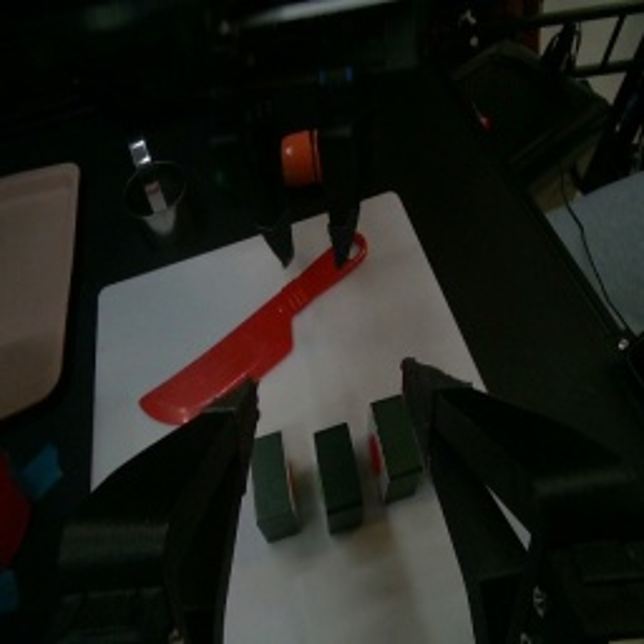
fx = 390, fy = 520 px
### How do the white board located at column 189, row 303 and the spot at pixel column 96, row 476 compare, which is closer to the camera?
the spot at pixel column 96, row 476

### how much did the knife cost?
can't tell from the photo

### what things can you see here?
a red knife and some green blocks on a white board, a metal cup, a small orange object, a pale tray and black gripper parts.

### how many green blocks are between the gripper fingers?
three

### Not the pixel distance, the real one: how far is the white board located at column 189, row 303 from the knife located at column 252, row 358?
2.7in

